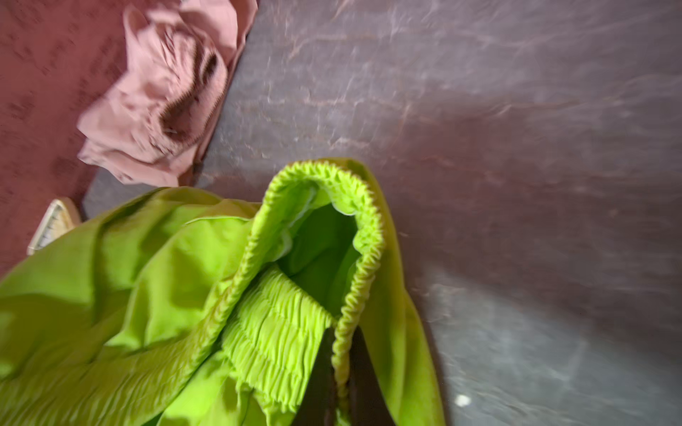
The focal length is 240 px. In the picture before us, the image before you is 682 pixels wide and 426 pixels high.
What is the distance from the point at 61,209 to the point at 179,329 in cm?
49.7

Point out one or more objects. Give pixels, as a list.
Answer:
- gathered waistband (363,224)

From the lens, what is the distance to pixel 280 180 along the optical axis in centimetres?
8.8

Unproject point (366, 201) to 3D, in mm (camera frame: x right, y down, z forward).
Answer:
(10, -2, 80)

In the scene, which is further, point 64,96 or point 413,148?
point 64,96

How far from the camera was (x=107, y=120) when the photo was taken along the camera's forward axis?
34.1 centimetres

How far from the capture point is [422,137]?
188 millimetres

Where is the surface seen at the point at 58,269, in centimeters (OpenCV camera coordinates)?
(-21.2, 4.5, 18.2)

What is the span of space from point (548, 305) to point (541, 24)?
0.579 ft

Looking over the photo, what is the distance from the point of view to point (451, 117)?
0.594 ft

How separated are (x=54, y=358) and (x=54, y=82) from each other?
1.671 ft

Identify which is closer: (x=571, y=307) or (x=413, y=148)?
(x=571, y=307)

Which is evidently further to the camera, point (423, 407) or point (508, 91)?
point (508, 91)

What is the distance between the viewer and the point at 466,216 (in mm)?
162

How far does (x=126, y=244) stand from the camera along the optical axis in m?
0.189

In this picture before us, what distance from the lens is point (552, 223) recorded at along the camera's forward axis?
140 mm

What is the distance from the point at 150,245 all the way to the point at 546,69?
316mm

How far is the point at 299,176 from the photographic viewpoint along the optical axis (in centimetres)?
8.8
